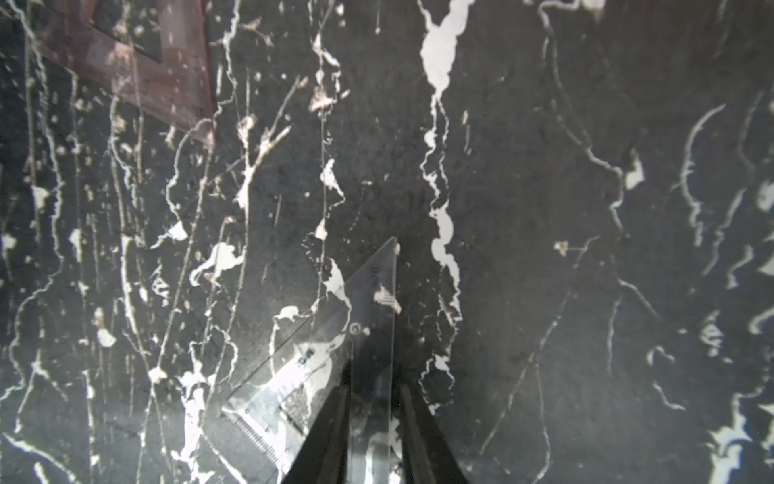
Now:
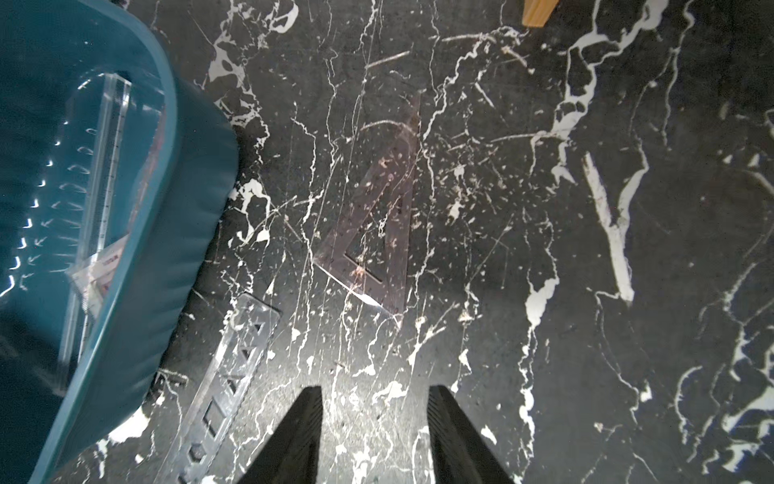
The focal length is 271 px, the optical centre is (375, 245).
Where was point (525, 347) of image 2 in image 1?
[431, 135]
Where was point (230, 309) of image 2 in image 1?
out of view
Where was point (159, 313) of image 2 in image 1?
out of view
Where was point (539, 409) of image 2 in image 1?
[465, 239]
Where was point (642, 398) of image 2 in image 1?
[633, 184]
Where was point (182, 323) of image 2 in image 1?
out of view
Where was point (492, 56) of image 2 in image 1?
out of view
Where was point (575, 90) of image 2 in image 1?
out of view
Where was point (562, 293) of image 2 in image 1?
[487, 18]
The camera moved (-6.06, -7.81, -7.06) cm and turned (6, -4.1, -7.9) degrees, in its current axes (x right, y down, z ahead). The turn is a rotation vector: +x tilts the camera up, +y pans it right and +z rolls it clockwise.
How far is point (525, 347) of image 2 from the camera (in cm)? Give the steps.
Same point in image 1: (431, 135)
Lens distortion: small
Without the rotation = (431, 135) rotated by (-6, 4.1, 7.9) degrees = (462, 175)
Shift in y = 175 − 347 = -172 px
Pixels from centre = 175 − 245 = -70 px
Depth = (focal length × move down − pixels from centre × move ahead) ÷ shift = (271 × (-7.81) − (-70) × (-7.06)) ÷ (-172) = (-2116.51 − 494.2) ÷ (-172) = -2610.71 ÷ (-172) = 15.2 cm
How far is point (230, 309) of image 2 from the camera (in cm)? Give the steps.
Same point in image 1: out of view, so can't triangulate
Estimated depth ≈ 18.8 cm
